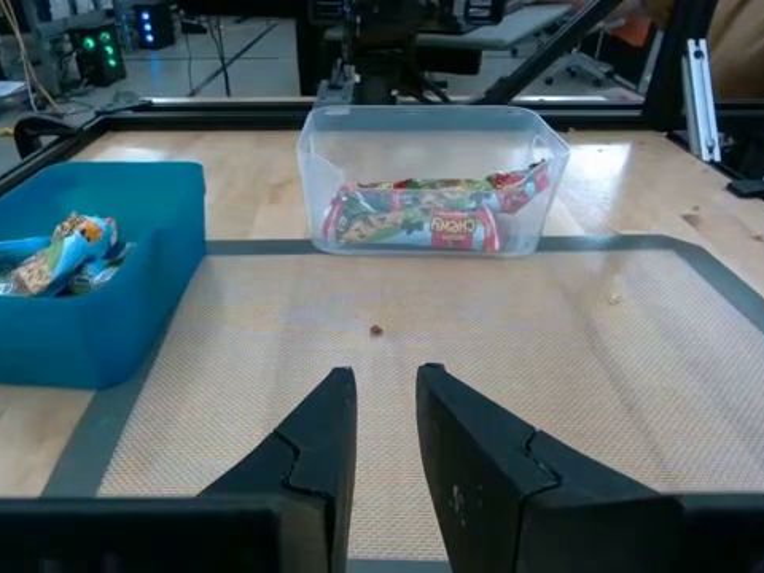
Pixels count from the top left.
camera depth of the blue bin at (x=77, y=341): 26.3cm
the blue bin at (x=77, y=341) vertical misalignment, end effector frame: Down: 5.8cm
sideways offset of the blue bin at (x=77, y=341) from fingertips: Left: 14.2cm
